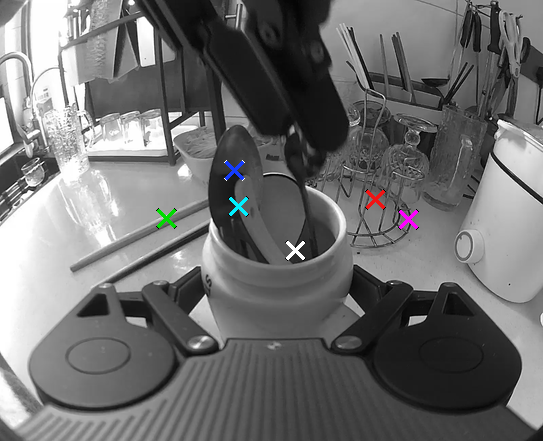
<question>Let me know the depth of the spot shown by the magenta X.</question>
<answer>Somewhere near 32.0 cm.</answer>
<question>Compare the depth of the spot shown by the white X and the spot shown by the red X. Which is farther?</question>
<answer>The spot shown by the red X is more distant.</answer>
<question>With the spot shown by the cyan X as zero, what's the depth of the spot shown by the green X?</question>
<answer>About 21.3 cm further away.</answer>
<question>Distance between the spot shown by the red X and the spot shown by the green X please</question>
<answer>Somewhere around 29.8 cm.</answer>
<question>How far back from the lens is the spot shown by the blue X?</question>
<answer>Depth: 9.3 cm.</answer>
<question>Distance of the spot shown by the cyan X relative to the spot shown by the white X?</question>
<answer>My estimate is 4.2 cm.</answer>
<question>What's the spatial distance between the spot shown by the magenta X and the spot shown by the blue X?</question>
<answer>approx 30.7 cm</answer>
